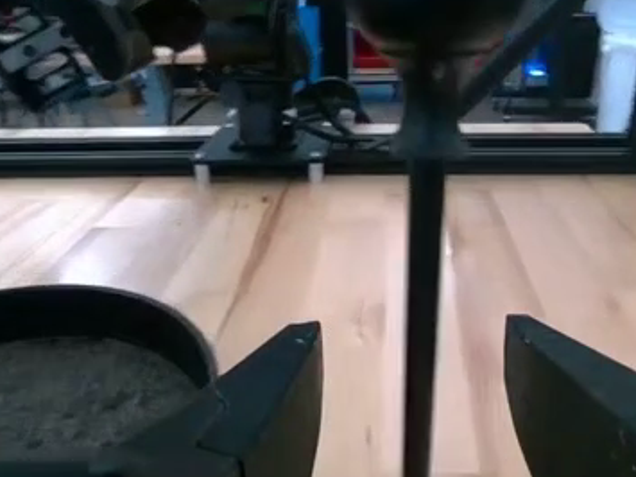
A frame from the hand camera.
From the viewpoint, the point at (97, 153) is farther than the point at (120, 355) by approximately 0.414 m.
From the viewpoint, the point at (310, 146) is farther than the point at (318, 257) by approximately 0.153 m.
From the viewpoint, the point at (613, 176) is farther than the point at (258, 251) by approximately 0.101 m.
